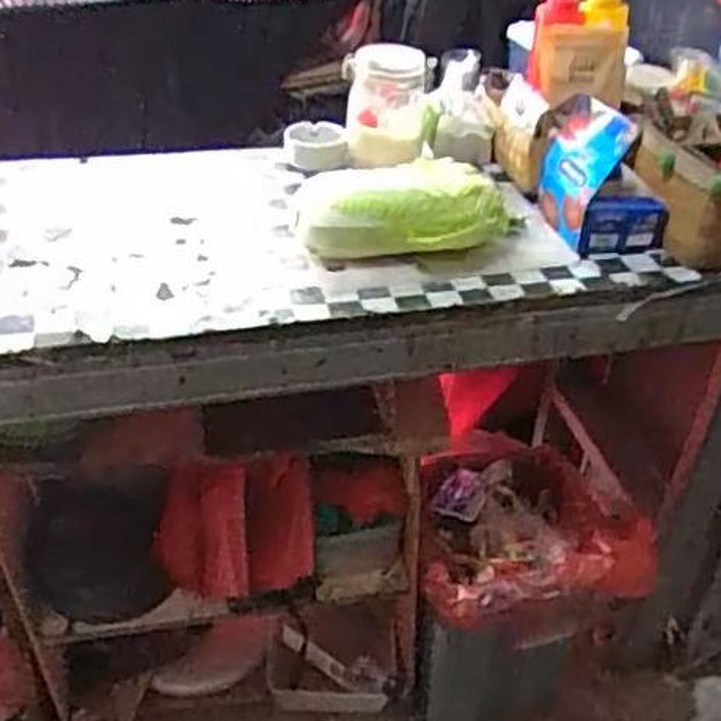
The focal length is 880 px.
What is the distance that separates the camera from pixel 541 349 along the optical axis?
1052mm

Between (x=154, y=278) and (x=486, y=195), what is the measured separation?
40.2 centimetres

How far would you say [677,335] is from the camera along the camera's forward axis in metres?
1.126

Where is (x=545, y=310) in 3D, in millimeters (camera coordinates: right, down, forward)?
(220, -60, 1036)

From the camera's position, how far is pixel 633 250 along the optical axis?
3.674ft

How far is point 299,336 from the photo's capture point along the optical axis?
0.963 m

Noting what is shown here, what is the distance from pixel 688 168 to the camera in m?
1.069

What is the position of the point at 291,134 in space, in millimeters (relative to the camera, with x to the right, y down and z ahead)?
(-98, -321, 1240)

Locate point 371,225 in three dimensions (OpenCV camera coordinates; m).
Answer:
(0.013, -0.157, 1.018)

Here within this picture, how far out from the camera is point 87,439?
106.8 cm

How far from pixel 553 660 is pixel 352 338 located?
90.4cm

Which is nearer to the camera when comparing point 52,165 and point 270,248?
point 270,248

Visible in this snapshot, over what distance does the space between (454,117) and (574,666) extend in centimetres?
98.0

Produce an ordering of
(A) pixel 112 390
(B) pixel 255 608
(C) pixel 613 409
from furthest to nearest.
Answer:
1. (C) pixel 613 409
2. (B) pixel 255 608
3. (A) pixel 112 390

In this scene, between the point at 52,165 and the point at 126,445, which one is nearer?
the point at 126,445

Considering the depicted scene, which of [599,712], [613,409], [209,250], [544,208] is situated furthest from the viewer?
[613,409]

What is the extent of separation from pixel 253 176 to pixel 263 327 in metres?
0.365

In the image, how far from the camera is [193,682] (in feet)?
4.572

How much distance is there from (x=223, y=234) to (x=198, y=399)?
0.744 feet

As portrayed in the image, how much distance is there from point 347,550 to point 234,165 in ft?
1.887

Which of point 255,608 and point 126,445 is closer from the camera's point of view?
point 126,445

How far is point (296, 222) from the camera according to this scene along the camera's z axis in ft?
3.370

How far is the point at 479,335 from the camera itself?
1023 mm
